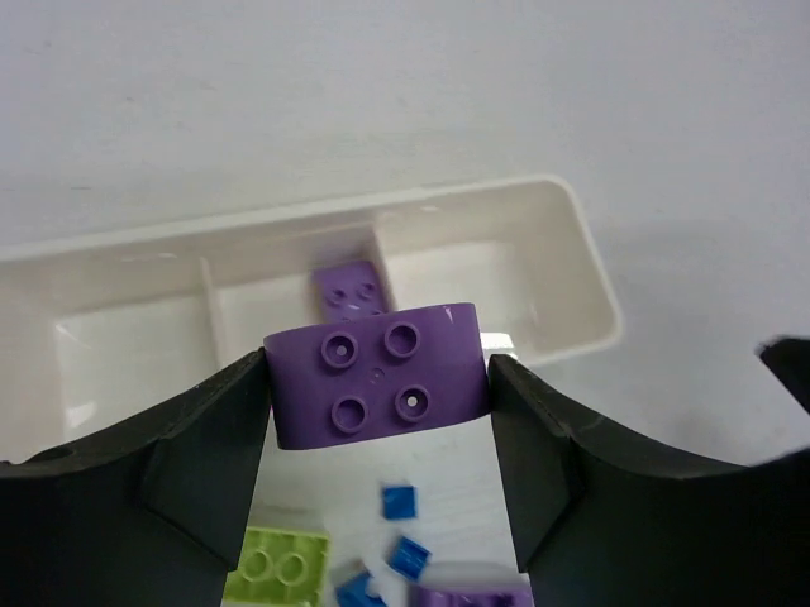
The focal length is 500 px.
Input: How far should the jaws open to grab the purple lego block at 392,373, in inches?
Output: The purple lego block at 392,373 has a width of 1.2 in.
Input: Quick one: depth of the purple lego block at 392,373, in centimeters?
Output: The purple lego block at 392,373 is at a depth of 12.9 cm.
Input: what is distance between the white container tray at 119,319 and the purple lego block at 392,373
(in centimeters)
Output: The Euclidean distance from the white container tray at 119,319 to the purple lego block at 392,373 measures 19.0 cm.
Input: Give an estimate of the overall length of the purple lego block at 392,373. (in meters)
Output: The physical length of the purple lego block at 392,373 comes to roughly 0.059 m.
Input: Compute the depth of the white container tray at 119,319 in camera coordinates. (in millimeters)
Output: The camera sees the white container tray at 119,319 at a depth of 252 mm.
